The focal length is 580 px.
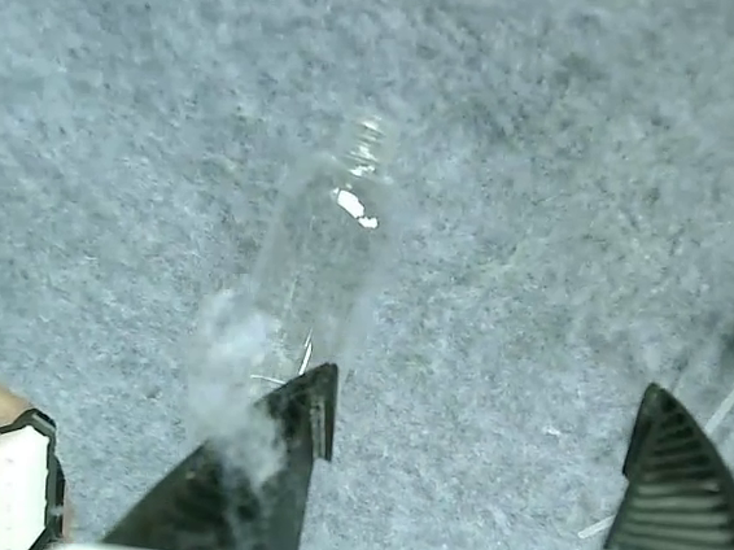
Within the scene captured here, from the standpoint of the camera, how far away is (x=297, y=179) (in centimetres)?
20.4

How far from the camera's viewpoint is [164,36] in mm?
191

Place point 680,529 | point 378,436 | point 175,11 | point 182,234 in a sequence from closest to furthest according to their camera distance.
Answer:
point 680,529 < point 175,11 < point 182,234 < point 378,436

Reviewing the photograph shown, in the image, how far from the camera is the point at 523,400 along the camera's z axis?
8.91 inches

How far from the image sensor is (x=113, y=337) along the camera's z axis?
0.23m

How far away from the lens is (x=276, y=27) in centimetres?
18.8

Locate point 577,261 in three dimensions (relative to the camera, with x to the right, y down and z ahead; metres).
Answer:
(0.076, -0.005, 0.207)

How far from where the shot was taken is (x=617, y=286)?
8.24 inches

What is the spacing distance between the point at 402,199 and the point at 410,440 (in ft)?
0.32

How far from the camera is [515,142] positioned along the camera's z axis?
0.20 m

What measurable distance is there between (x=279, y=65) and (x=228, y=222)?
0.06 meters

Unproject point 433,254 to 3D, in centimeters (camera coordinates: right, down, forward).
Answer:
(2.4, -0.7, 20.9)

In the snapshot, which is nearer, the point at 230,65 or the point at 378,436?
the point at 230,65

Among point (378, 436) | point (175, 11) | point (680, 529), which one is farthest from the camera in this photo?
point (378, 436)

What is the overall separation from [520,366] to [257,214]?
0.11 m

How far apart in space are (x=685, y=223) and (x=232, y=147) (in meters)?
0.16

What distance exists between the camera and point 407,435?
234mm

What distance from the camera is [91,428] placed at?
0.24m

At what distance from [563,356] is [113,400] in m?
0.18

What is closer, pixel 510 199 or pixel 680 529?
pixel 680 529

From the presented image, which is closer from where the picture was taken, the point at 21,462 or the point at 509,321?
the point at 509,321

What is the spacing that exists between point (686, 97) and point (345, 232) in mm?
121

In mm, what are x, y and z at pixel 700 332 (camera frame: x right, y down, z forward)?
(124, 21, 213)
